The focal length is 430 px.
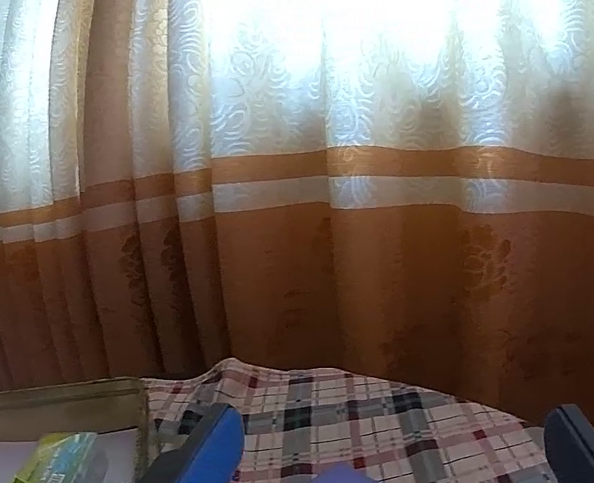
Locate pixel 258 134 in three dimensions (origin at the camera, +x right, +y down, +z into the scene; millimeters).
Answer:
(-49, -129, 512)

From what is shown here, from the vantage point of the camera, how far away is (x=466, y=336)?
16.62 inches

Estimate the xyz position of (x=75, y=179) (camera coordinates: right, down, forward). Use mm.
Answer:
(-389, -115, 673)

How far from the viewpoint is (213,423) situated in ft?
0.325

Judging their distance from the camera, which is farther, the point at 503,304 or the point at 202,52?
the point at 202,52

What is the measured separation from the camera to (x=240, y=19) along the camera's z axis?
19.47 inches

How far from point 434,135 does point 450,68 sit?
0.083 m

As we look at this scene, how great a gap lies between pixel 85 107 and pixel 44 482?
1.746ft

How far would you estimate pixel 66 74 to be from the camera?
0.633 m

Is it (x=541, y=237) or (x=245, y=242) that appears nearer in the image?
(x=541, y=237)

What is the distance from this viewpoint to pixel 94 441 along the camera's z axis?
24.2 centimetres

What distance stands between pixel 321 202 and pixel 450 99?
200 millimetres

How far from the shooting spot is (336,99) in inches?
17.10

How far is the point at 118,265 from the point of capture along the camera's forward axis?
0.606 m

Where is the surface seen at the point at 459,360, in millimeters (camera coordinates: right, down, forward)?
(178, 132, 439)

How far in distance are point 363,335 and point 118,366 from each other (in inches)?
16.95

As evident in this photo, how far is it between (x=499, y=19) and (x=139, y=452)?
1.521 ft

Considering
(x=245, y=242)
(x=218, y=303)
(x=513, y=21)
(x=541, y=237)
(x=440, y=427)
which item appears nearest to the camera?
(x=440, y=427)

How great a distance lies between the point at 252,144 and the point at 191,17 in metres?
0.212

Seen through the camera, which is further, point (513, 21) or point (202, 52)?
point (202, 52)

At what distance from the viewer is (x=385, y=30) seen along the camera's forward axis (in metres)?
0.441

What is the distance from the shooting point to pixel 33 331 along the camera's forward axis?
2.679ft

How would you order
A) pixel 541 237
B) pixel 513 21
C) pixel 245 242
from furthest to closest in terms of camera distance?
1. pixel 245 242
2. pixel 541 237
3. pixel 513 21
